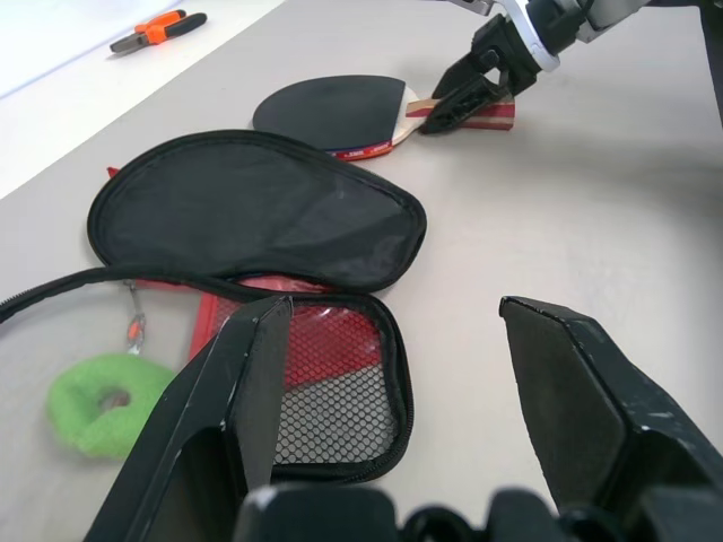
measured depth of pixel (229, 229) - 30.6 centimetres
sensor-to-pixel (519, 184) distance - 33.6 centimetres
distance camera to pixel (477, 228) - 30.8 centimetres
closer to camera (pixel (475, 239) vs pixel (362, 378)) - pixel (362, 378)
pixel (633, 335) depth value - 24.0 centimetres
